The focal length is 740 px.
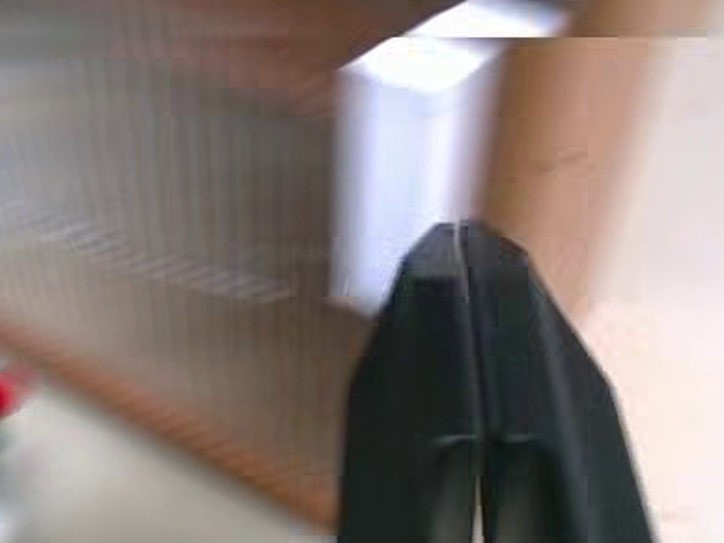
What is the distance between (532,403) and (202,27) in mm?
90

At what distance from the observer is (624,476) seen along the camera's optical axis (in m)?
0.073

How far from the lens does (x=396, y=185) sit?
11.0 cm

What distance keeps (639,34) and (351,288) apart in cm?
6.8

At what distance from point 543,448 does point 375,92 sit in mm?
55

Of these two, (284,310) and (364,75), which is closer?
(364,75)

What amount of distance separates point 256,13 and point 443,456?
3.23 inches

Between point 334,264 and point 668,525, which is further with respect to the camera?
point 668,525

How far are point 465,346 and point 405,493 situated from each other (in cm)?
1.7

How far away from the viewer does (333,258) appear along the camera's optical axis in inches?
5.51

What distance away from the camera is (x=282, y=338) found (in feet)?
0.552

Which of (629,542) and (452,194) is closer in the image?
(629,542)

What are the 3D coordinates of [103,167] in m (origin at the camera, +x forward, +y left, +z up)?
(0.183, 0.064, 0.026)

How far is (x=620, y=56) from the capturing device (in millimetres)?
127

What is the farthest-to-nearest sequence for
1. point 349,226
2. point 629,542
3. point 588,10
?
point 349,226, point 588,10, point 629,542

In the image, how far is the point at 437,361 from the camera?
3.07 inches

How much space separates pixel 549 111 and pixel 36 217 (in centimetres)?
16.7

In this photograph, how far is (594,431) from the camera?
0.074 metres

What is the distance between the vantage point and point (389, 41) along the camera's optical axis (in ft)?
0.342

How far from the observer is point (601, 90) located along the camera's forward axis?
12.7 cm

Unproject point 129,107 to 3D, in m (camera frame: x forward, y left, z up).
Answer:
(0.153, 0.048, 0.034)

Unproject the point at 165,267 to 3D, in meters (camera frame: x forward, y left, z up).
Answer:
(0.188, 0.049, 0.001)

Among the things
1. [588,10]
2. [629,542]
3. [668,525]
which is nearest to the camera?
[629,542]
